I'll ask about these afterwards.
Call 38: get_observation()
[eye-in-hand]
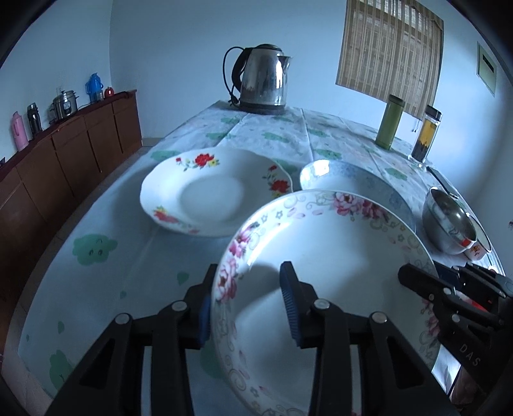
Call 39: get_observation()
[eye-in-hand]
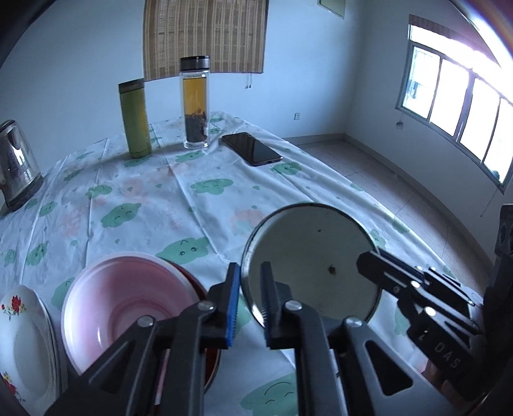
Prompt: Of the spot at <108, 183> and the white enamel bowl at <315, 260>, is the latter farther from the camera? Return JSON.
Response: {"answer": false}

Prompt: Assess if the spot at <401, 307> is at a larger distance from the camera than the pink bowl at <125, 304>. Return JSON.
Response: {"answer": false}

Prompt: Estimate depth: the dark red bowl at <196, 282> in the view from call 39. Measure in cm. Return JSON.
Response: {"answer_cm": 13.2}

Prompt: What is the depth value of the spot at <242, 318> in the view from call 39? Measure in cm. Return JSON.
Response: {"answer_cm": 16.9}

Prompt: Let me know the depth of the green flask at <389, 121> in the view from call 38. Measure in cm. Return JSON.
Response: {"answer_cm": 44.5}

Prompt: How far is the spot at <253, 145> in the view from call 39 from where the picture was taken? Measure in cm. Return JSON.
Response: {"answer_cm": 43.0}

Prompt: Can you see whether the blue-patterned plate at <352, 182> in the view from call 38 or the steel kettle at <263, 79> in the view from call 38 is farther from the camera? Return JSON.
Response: {"answer": "steel kettle"}

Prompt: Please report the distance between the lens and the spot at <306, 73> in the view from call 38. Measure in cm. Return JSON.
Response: {"answer_cm": 136.3}

